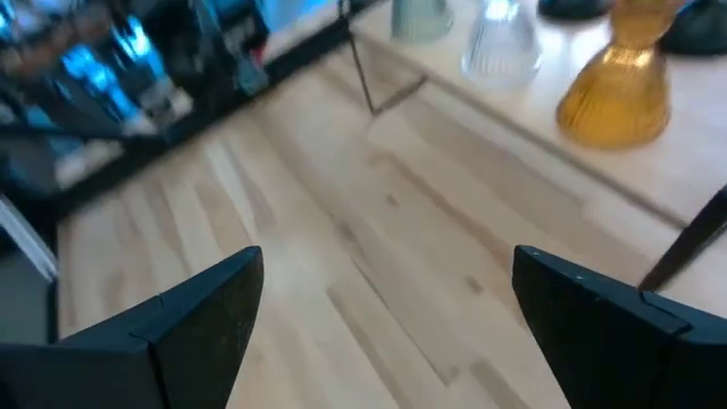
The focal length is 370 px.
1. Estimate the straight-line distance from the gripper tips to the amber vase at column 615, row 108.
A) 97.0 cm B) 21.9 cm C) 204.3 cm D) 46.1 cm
B
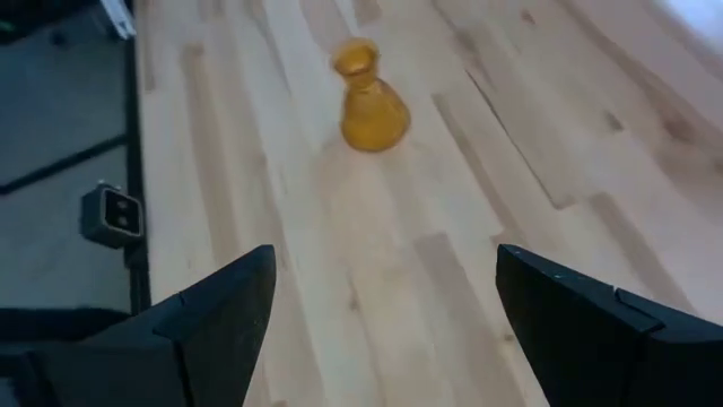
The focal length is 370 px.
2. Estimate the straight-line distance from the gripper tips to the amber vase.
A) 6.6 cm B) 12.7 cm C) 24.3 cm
C
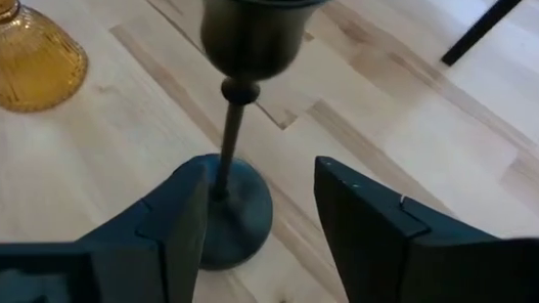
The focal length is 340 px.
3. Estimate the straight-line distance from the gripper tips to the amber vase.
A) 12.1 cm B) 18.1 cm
B
